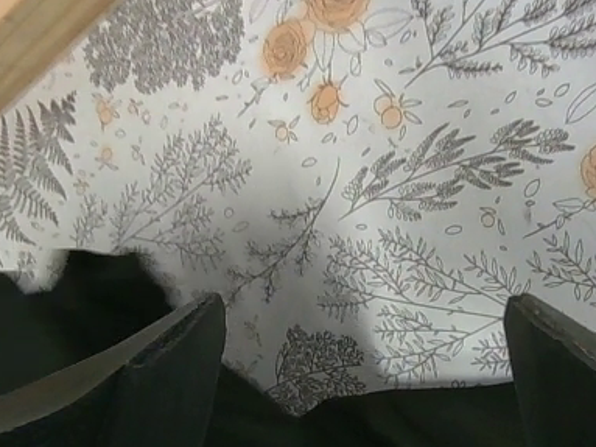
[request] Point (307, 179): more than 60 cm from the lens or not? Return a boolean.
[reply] false
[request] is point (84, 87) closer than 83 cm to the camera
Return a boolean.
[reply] true
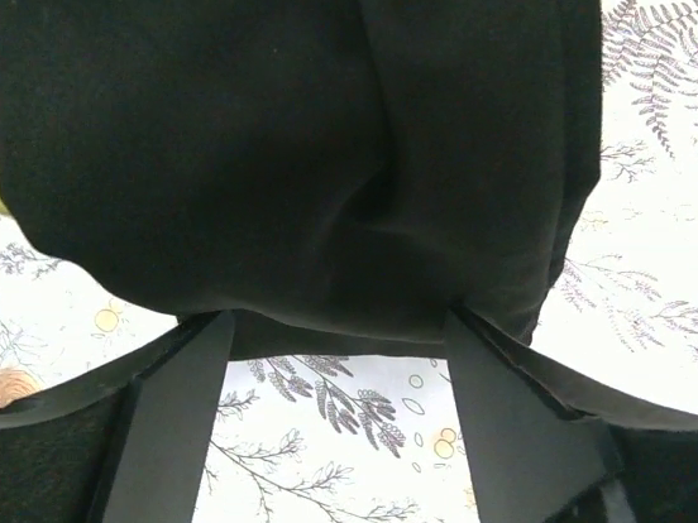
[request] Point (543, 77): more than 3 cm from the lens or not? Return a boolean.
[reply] true
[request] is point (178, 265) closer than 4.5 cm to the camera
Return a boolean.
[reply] false
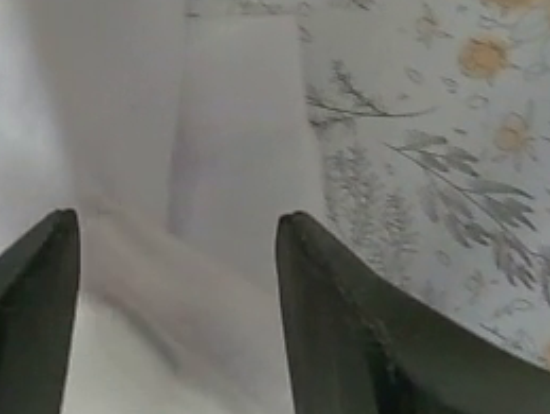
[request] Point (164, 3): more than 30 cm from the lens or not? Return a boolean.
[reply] true
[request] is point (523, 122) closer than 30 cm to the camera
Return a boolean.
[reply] false
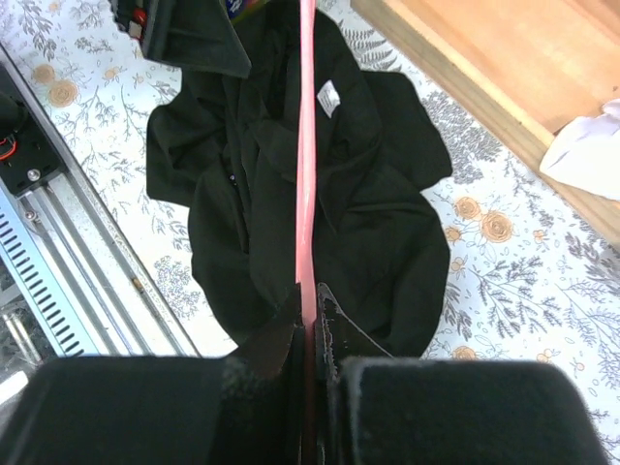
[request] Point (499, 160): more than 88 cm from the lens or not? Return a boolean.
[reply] false
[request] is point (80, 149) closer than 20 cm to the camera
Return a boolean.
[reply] false
